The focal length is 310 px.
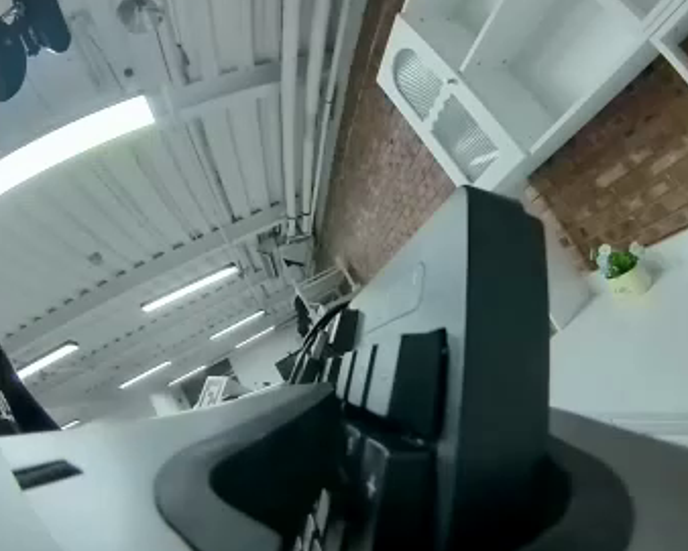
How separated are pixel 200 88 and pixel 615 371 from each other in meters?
2.408

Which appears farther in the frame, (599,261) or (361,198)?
(361,198)

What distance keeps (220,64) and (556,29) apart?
194.5 centimetres

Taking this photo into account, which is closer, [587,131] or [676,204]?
[676,204]

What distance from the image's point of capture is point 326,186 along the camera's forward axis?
3.219m

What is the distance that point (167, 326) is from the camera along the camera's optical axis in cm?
469.0

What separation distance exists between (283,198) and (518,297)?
3949 mm

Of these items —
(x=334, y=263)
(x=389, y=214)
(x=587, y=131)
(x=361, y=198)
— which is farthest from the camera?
(x=334, y=263)

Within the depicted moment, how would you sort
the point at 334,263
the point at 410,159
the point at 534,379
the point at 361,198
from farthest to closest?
the point at 334,263, the point at 361,198, the point at 410,159, the point at 534,379

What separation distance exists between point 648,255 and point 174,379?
6358mm

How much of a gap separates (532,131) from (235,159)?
2620mm

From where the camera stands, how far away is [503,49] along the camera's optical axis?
684 millimetres

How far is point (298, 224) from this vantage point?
12.374ft

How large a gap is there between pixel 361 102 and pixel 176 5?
1259 mm

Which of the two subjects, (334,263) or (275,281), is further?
(275,281)

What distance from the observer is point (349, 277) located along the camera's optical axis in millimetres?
3749

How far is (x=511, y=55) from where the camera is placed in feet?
2.388

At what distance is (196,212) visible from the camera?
314.9 centimetres

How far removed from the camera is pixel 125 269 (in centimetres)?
336.5

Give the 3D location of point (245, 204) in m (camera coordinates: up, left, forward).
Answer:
(0.811, 1.168, 3.534)

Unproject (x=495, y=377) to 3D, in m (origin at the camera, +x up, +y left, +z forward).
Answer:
(-0.024, -0.033, 0.062)

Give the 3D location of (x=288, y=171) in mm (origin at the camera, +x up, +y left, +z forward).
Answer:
(873, 494, 2546)

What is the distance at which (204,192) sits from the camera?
9.522 ft
